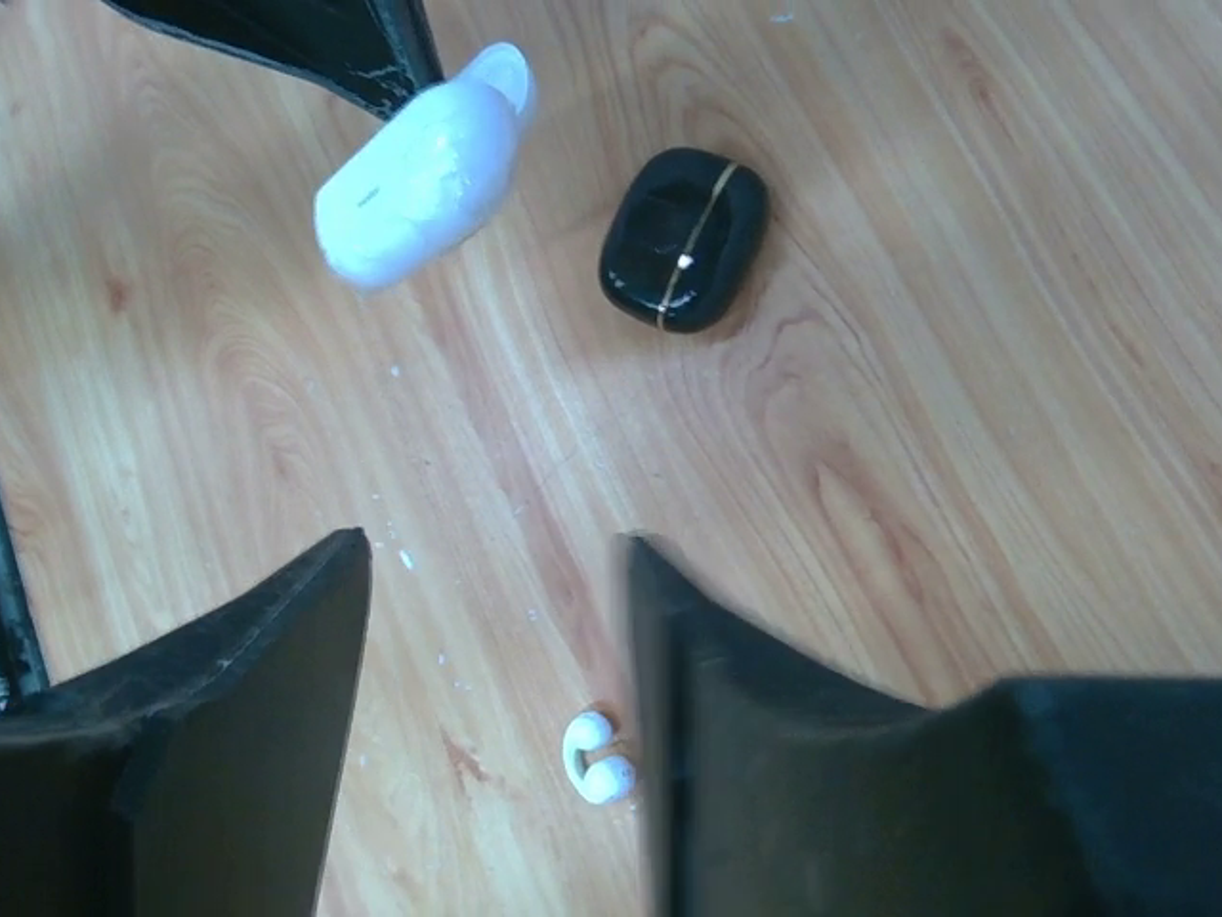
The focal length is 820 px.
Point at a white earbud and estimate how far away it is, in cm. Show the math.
Position in the image: (604, 778)
Edge pixels: (573, 719), (614, 799)
Size in the image = sqrt((614 - 573)^2 + (799 - 719)^2) = 90 px
Real size ≈ 2.7 cm
Depth = focal length * real size / size in the image = 820 * 2.7 / 90 = 24.6 cm
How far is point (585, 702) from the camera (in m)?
0.272
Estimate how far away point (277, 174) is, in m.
0.339
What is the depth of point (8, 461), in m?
0.410
